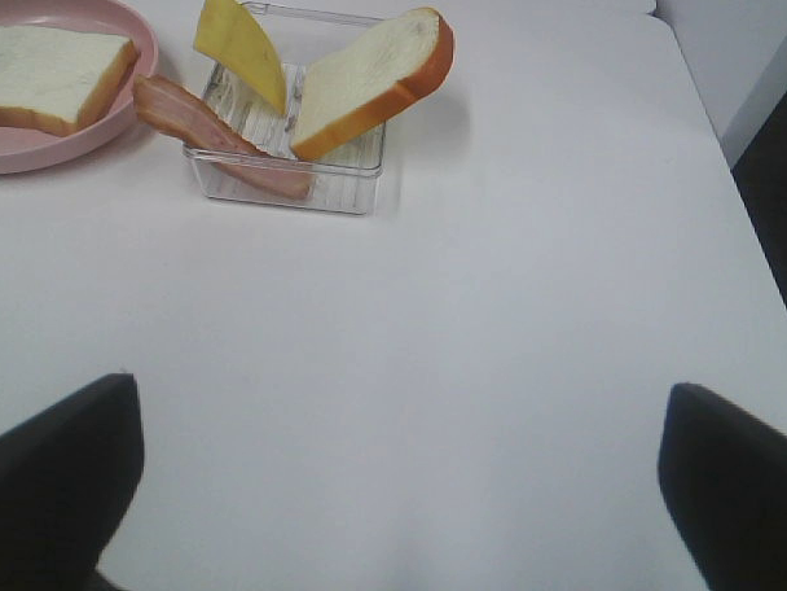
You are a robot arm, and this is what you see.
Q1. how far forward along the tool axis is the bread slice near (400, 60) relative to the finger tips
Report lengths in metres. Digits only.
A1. 0.362

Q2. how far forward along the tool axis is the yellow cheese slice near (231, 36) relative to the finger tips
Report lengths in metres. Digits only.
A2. 0.419

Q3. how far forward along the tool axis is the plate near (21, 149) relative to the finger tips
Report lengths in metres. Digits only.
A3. 0.362

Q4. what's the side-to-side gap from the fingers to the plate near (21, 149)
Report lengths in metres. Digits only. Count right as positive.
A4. -0.265

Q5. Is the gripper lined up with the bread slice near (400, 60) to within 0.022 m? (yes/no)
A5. no

